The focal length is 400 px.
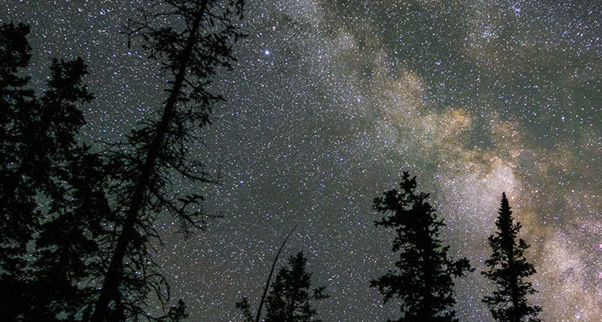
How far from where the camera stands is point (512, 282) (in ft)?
48.5

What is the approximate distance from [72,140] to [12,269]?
430cm

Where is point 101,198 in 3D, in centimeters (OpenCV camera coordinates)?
(-446, 98, 943)

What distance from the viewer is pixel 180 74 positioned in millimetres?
10411

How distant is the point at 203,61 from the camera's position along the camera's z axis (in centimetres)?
1058

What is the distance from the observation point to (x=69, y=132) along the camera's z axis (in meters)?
13.8

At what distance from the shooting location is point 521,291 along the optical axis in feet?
47.5

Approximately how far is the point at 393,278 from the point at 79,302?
9332 millimetres

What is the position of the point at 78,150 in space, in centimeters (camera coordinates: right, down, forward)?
(-632, -10, 1227)

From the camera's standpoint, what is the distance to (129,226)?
8401 millimetres

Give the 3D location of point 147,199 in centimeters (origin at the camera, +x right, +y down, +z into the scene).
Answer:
(-336, 97, 916)

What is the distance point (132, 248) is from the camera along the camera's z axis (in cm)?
861

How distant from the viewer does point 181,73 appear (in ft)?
34.2

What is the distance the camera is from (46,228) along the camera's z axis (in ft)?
36.6

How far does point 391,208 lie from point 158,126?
28.7 ft
